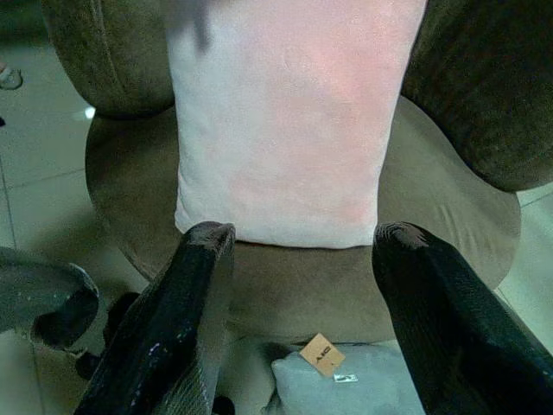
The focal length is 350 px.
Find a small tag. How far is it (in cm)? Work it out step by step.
Location: (323, 353)
Edge pixels: (313, 366), (333, 345)
Size in the image = sqrt((333 - 313)^2 + (366 - 345)^2) = 29 px
Actual size ≈ 3.6 cm
Distance = focal length * actual size / size in the image = 350 * 3.6 / 29 = 43.4 cm
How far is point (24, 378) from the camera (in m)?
0.68
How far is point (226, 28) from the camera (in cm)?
28.7
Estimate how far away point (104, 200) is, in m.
0.50
